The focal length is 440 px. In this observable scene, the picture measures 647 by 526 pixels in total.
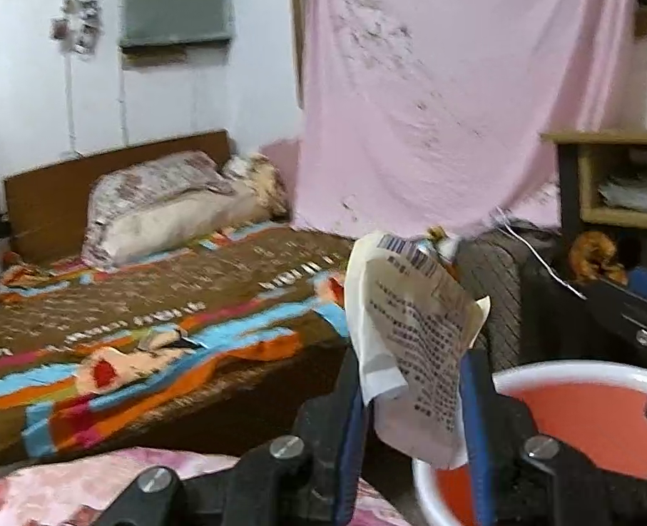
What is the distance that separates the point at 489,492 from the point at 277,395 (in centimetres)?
66.4

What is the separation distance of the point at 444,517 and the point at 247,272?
1144mm

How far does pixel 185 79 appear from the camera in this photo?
2.47m

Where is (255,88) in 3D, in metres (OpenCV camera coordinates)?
(-0.414, -0.970, 2.335)

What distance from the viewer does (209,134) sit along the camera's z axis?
2.56 meters

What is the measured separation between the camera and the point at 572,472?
6.3 centimetres

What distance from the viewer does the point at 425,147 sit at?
135.3 cm

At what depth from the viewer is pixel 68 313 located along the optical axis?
1222 millimetres

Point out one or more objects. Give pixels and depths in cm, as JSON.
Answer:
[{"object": "crumpled printed wrapper", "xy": [416, 345], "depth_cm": 11.5}]

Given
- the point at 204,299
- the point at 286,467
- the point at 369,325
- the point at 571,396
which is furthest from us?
the point at 204,299

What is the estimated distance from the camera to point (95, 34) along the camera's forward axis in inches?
82.87

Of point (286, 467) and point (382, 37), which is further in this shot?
point (382, 37)

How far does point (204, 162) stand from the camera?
2.18 metres

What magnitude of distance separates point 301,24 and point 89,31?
1.38 meters

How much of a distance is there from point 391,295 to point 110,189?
2253 millimetres

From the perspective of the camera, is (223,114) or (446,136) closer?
(446,136)

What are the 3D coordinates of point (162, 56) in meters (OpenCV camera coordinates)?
(-1.043, -1.235, 2.371)

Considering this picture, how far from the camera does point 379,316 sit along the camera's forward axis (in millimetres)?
111
